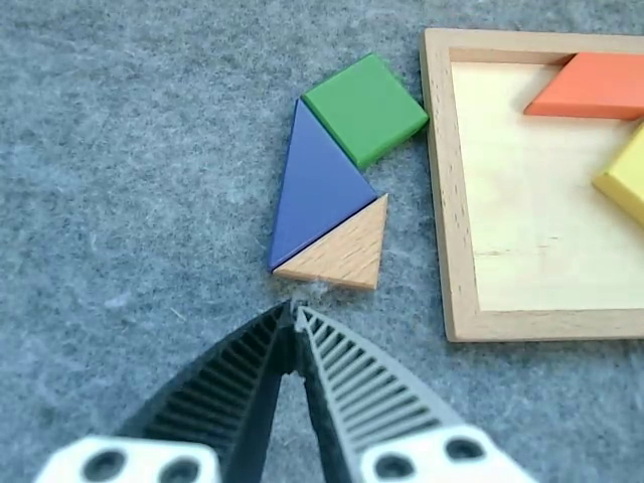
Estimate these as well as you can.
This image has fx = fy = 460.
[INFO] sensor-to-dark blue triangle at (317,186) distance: 15.2 cm
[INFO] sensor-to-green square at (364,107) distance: 16.0 cm
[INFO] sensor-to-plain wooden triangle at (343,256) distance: 14.5 cm
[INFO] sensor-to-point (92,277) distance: 14.1 cm
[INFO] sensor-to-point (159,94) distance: 16.1 cm
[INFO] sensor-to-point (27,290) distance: 13.8 cm
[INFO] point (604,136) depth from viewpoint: 17.5 cm
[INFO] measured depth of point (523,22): 18.5 cm
